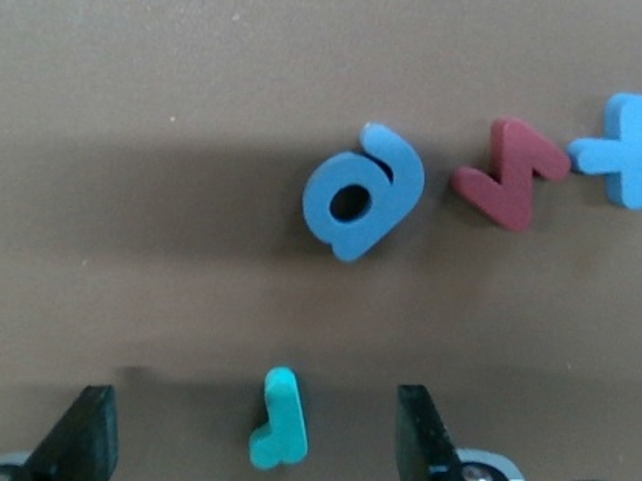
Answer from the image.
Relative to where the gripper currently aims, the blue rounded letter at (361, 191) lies three centimetres right and six centimetres up.
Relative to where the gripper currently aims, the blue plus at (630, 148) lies ten centimetres right and seven centimetres up.
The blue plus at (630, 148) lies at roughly sixteen centimetres from the camera.
